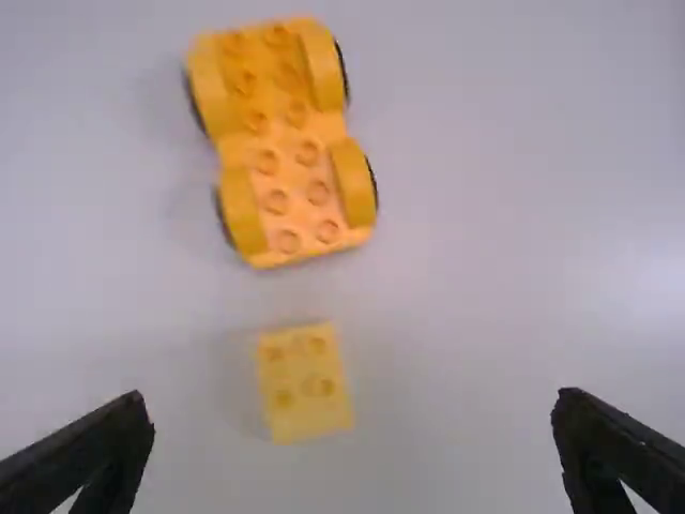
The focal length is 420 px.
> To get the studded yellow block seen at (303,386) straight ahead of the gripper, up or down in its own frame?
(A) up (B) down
B
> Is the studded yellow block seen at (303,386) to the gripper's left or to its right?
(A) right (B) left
B
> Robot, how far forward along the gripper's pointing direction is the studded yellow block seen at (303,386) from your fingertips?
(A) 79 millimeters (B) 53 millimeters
B
